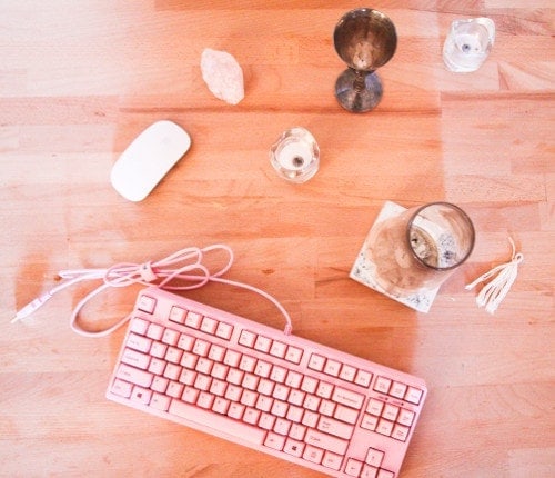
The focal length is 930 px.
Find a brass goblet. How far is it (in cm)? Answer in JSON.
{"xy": [363, 57], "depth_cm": 108.3}
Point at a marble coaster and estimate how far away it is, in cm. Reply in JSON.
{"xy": [369, 268], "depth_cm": 110.1}
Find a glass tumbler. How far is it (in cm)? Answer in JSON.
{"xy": [420, 247], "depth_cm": 106.5}
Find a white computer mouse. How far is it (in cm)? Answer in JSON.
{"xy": [149, 159], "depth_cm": 109.8}
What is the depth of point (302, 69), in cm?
113.0
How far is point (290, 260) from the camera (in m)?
1.109
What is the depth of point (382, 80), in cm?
112.8
